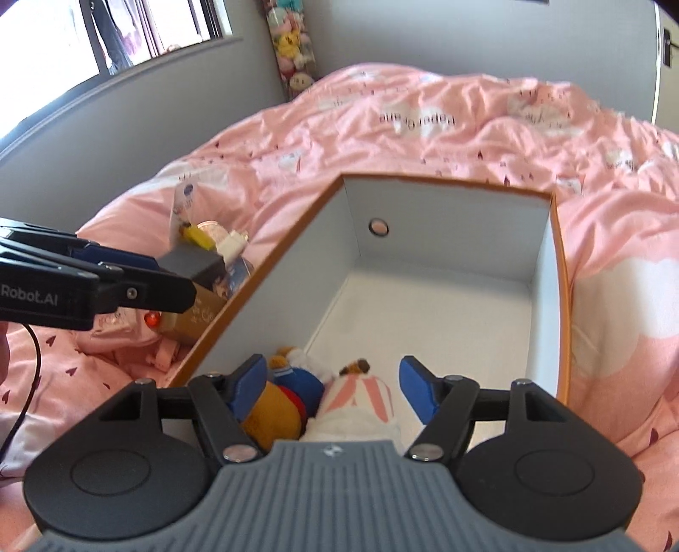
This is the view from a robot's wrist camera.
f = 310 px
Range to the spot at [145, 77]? Around 114.5 centimeters.
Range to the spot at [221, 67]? Around 151.4 centimeters.
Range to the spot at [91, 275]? Around 8.7 centimeters.
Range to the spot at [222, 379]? Around 9.9 centimeters.
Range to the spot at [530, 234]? Around 26.6 centimeters.
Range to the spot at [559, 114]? Around 59.1 centimeters.
